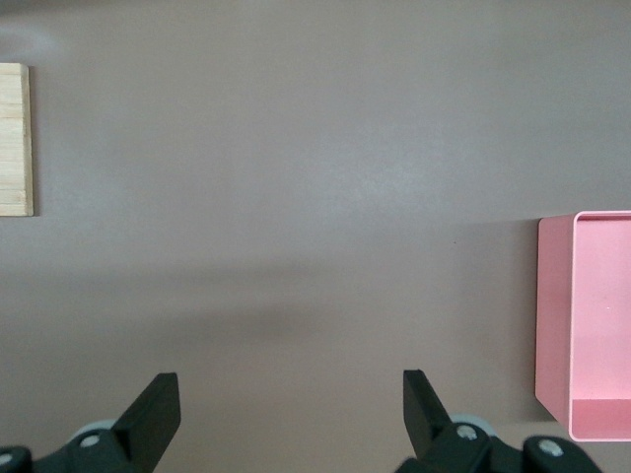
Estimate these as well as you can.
The estimated depth of the spot at pixel (x=391, y=289) from the camera is 62.1 centimeters.
In this image, the depth of the spot at pixel (x=387, y=284) is roughly 62.1 centimeters.
As the crow flies, the spot at pixel (x=121, y=154) to the spot at pixel (x=391, y=289) is 49.0 centimeters.
Measured from the camera, the spot at pixel (x=540, y=116) is 60.1 centimeters away.
The spot at pixel (x=403, y=165) appears at a camera distance of 60.9 centimeters.
The 3D distance between the spot at pixel (x=540, y=116) and the spot at pixel (x=474, y=99) comes to 10.9 centimeters.
Judging by eye, the spot at pixel (x=492, y=385) is 62.8 centimeters from the camera.
